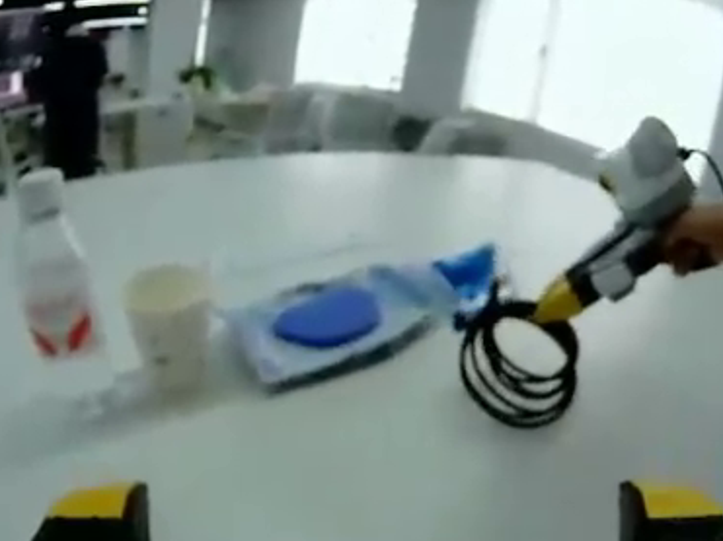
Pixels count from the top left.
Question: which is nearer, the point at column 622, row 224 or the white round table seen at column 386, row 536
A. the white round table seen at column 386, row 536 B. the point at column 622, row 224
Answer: A. the white round table seen at column 386, row 536

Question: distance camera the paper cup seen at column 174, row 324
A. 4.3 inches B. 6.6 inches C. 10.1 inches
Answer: C. 10.1 inches

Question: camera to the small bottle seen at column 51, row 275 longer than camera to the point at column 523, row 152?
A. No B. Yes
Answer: A. No

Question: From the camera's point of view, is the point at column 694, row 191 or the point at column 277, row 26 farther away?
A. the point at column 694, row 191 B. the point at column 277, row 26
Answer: B. the point at column 277, row 26

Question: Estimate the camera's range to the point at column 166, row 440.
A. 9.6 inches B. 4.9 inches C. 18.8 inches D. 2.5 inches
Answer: A. 9.6 inches

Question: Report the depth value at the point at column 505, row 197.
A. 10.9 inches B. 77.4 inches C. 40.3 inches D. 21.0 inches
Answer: C. 40.3 inches

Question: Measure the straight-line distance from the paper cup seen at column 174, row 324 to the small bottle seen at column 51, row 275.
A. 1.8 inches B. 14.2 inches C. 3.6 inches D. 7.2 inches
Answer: C. 3.6 inches

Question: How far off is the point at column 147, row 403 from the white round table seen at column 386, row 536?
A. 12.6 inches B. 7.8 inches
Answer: B. 7.8 inches

